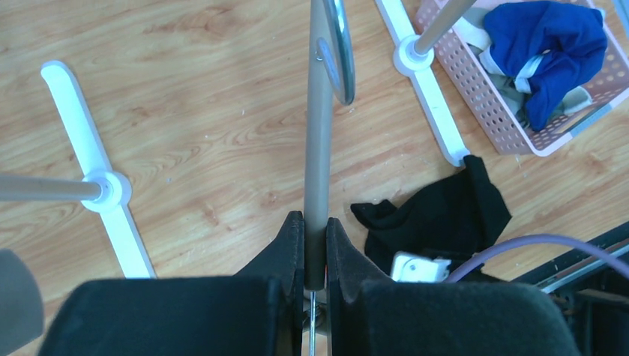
Which of these two is further from the camera: point (607, 227), the empty metal clip located at (339, 50)? Format: JSON
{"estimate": "point (607, 227)"}

What depth would a depth sensor at the camera report for the bar located at (318, 133) in cm? Format: JSON
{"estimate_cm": 12.7}

How far from the camera would you say point (513, 279) is in cm? Format: JSON
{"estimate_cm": 51.5}

Measure the straight-line distance from the empty metal clip located at (339, 50) to point (61, 234). Give it in cm. Format: JSON
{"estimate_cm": 51.7}

What's the z-distance of point (455, 206) from the camera in cm? Format: JSON
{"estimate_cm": 49.3}

Under 70 cm from the camera, point (61, 234)? Format: JSON
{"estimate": true}

